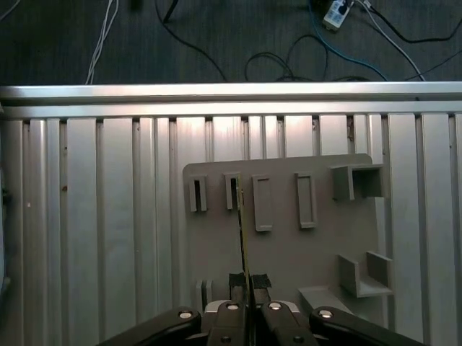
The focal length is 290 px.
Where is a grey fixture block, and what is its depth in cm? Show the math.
Location: (371, 282)
Opposite edges: (339, 275), (390, 273)
Span in pixels = √((390 − 339)² + (275 − 273)²) = 51 px
Actual span ≈ 4.9 cm
Depth = focal length × actual span ÷ span in pixels = 290 × 4.9 ÷ 51 = 27.9 cm
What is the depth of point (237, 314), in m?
0.106
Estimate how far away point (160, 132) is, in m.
0.315
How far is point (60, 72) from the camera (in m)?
1.155
